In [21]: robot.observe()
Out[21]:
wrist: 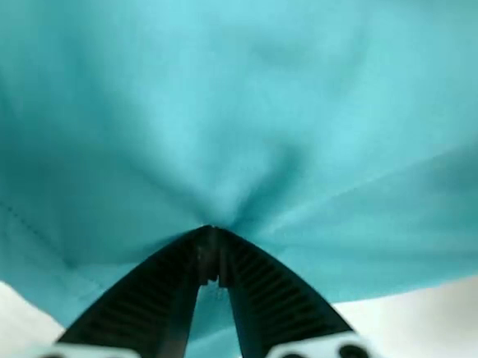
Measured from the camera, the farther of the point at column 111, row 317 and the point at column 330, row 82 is the point at column 330, row 82.
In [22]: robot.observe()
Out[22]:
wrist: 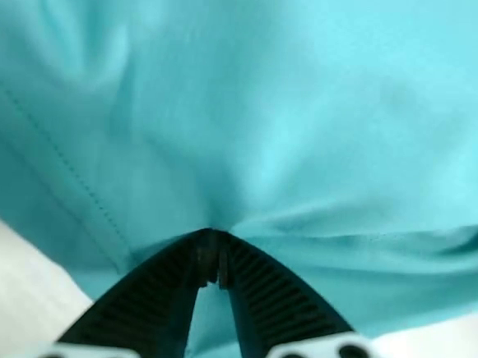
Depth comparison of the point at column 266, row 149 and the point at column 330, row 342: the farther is the point at column 266, row 149.
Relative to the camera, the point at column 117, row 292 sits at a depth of 9.4 centimetres.
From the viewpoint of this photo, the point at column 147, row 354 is 7.8 centimetres away.
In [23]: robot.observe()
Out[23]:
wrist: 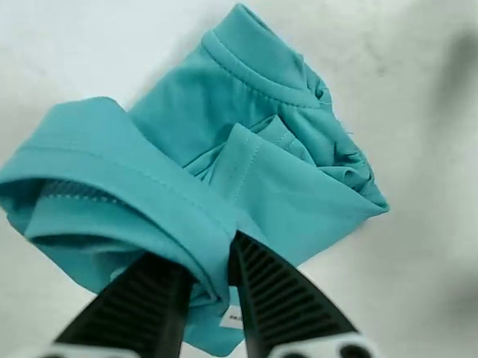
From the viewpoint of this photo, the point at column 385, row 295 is 23.6 centimetres away.
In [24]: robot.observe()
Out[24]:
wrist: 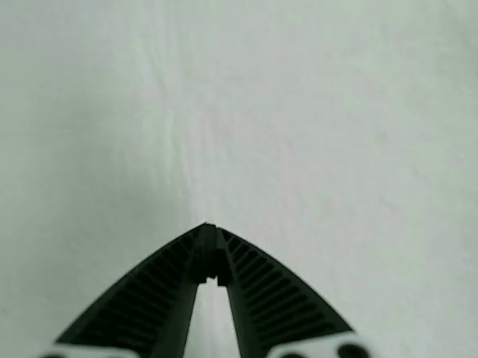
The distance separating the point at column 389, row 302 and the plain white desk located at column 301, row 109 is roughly 11.1 centimetres.
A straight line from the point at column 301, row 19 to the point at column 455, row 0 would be 8.1 centimetres long.
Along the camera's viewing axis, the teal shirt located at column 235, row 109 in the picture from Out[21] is 11.6 centimetres out.
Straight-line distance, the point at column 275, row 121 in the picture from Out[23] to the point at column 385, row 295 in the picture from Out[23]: 13.6 centimetres.
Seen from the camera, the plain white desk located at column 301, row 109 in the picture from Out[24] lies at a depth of 21.1 centimetres.
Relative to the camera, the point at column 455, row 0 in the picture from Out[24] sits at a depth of 20.3 centimetres.
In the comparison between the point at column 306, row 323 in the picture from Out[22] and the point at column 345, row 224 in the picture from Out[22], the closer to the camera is the point at column 306, row 323 in the picture from Out[22].
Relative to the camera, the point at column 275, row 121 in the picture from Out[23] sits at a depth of 18.0 centimetres.
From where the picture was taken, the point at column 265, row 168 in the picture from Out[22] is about 12.3 centimetres away.
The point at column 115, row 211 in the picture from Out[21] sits 12.7 centimetres from the camera.
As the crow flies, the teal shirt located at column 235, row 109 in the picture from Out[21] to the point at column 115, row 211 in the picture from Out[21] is 5.4 centimetres.
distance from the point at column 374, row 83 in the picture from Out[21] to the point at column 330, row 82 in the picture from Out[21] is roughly 1.4 centimetres
